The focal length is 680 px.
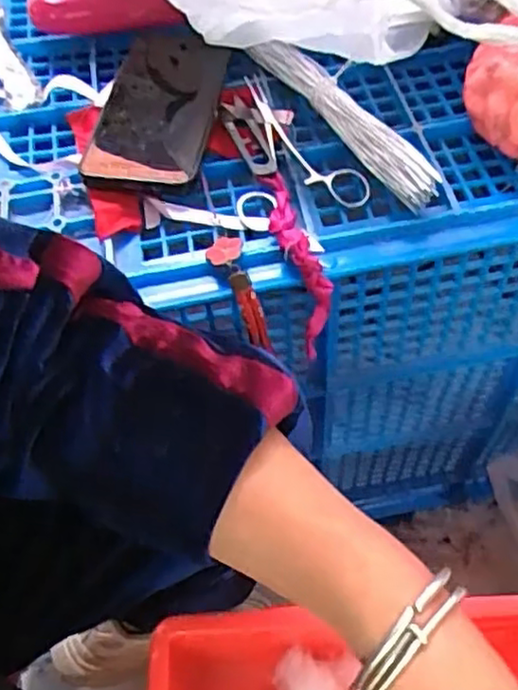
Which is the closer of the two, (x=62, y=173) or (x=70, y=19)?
(x=62, y=173)

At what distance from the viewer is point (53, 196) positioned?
460 millimetres

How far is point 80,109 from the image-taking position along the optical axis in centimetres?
51.6

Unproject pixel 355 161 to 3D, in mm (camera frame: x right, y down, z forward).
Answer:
(65, -124, 463)

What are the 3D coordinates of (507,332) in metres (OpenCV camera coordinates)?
(0.197, -0.010, 0.538)

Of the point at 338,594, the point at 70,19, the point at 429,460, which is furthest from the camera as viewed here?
the point at 429,460

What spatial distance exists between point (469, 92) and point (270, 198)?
14.5cm

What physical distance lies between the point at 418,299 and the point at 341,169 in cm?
10.8

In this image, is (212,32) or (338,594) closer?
(338,594)

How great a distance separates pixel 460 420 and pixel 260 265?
31.9cm

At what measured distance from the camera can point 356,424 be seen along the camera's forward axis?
23.81 inches

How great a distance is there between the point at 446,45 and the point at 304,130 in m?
0.140

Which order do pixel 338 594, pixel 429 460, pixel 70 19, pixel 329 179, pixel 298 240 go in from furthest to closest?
pixel 429 460
pixel 70 19
pixel 329 179
pixel 298 240
pixel 338 594

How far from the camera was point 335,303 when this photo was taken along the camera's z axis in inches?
18.76

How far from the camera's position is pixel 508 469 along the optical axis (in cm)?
61.4

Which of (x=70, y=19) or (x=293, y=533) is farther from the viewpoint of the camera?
(x=70, y=19)

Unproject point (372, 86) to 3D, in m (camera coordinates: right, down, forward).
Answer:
(0.087, -0.197, 0.527)

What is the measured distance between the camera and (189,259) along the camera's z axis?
43.3cm

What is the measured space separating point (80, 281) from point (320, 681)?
0.285m

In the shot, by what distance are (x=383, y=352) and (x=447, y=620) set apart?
0.304 metres

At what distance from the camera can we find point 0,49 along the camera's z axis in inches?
21.20

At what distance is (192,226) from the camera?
44.9 centimetres

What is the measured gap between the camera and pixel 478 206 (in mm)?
443
